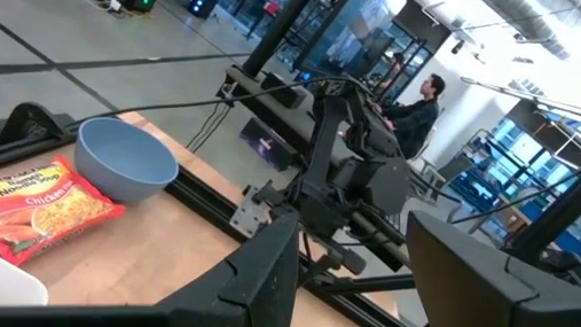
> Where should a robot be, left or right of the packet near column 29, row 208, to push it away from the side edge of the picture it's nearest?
left
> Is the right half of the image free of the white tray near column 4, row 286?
yes
